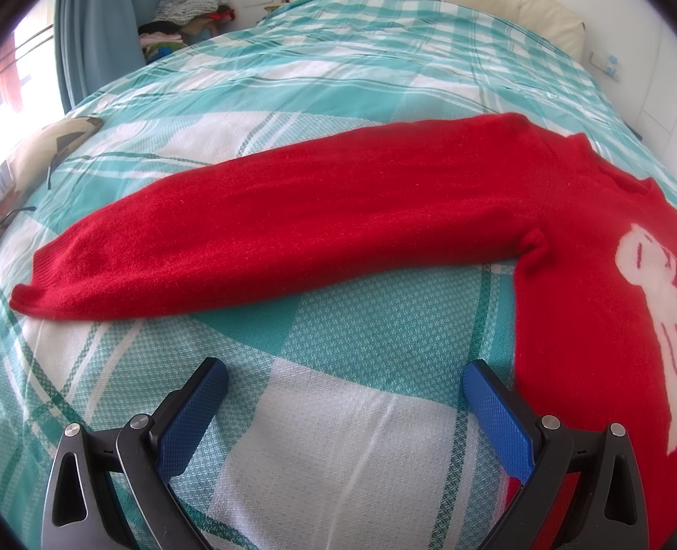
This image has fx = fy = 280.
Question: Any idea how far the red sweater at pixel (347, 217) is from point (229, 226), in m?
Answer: Going straight from the red sweater at pixel (347, 217) to point (229, 226) covers 0.056 m.

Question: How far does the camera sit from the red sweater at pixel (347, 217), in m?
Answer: The range from the camera to the red sweater at pixel (347, 217) is 0.126 m.

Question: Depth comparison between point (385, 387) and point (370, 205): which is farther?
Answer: Measured from the camera, the farther of point (385, 387) and point (370, 205) is point (370, 205).

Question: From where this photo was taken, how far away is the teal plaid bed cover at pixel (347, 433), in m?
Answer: The range from the camera to the teal plaid bed cover at pixel (347, 433) is 0.075 m.

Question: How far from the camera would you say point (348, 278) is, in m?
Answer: In camera coordinates, point (348, 278) has a depth of 0.110 m.

